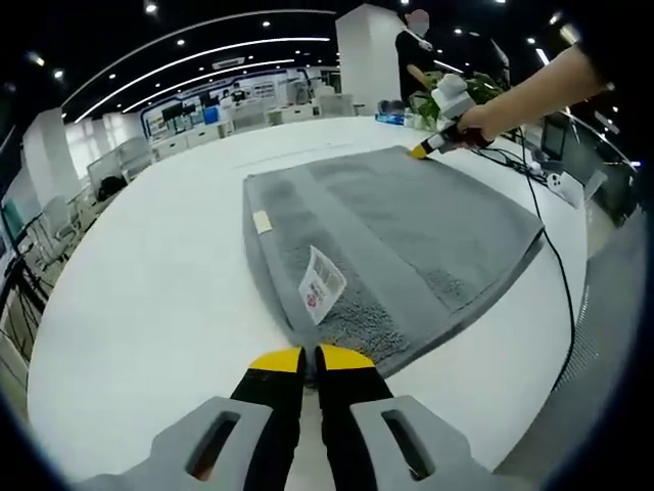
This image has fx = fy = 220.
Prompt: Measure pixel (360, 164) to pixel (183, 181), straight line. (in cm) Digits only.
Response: 39.5

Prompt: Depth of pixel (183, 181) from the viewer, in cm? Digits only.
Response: 41.8

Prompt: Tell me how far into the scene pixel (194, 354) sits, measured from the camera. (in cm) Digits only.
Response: 12.2

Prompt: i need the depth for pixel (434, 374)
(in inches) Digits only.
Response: 4.1

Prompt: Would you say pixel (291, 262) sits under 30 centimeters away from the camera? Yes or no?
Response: yes

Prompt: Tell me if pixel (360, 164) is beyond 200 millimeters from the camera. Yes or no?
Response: yes

